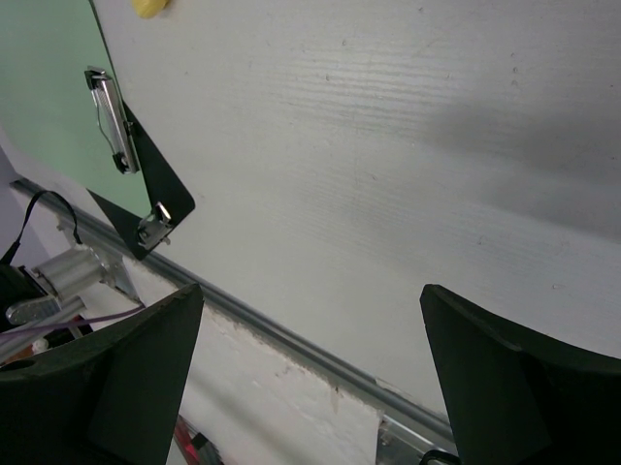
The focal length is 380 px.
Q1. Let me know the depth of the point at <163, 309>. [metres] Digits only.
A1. 0.114

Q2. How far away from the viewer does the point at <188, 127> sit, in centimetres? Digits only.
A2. 28.8

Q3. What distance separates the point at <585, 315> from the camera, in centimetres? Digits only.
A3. 17.5

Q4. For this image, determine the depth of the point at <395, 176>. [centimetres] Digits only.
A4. 19.9

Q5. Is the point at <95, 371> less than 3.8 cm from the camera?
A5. Nope.

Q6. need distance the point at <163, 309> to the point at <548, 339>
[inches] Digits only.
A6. 4.1

